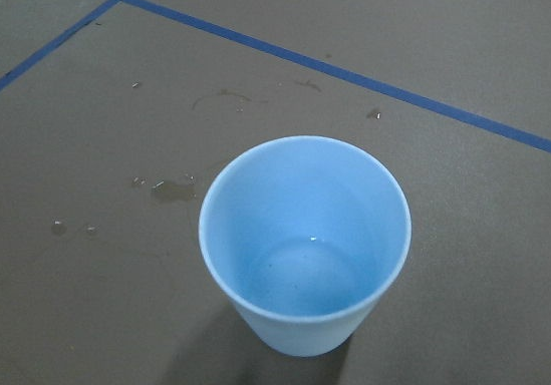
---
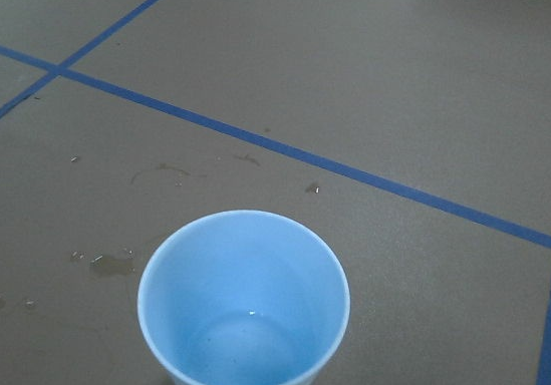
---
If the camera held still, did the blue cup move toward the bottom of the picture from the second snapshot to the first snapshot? no
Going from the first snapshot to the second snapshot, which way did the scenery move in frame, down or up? down
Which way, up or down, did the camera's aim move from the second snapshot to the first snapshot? down
